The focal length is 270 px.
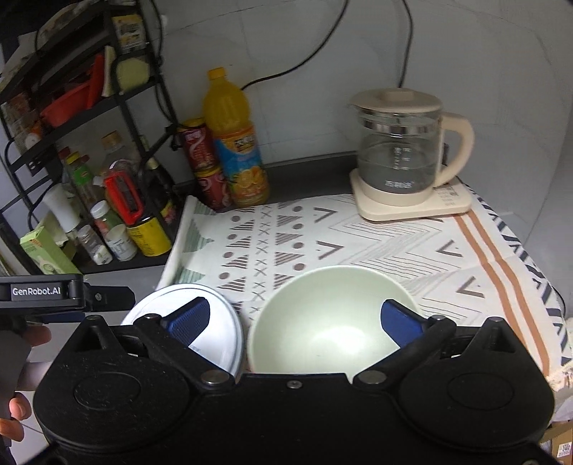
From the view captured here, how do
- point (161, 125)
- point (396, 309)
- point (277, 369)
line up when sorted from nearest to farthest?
1. point (396, 309)
2. point (277, 369)
3. point (161, 125)

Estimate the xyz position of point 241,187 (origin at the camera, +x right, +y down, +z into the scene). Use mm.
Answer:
(-103, -95, 503)

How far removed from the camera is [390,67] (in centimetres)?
43.0

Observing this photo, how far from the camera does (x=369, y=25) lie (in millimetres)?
371

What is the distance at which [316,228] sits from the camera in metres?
0.46

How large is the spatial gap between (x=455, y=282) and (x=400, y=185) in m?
0.17

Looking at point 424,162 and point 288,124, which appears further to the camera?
point 288,124

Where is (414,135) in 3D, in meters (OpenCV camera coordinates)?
(0.177, -0.149, 0.346)

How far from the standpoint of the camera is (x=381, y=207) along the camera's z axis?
437 millimetres

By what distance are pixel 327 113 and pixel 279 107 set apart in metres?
0.10

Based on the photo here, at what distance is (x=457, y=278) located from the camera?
1.090 ft

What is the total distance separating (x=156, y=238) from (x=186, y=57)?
1.143 feet

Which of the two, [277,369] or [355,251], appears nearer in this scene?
[277,369]

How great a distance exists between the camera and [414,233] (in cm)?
41.0

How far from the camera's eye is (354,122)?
51.8 centimetres

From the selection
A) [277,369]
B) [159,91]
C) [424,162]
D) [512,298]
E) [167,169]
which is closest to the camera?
[277,369]

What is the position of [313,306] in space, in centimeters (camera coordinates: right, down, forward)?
(1.9, 7.3, 27.3)

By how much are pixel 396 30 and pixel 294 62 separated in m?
0.21

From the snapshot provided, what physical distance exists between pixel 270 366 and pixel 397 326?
0.15 m

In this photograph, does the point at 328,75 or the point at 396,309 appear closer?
the point at 396,309

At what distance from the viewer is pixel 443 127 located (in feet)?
1.18

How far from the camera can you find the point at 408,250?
38.9 cm

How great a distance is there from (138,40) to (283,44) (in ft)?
0.88
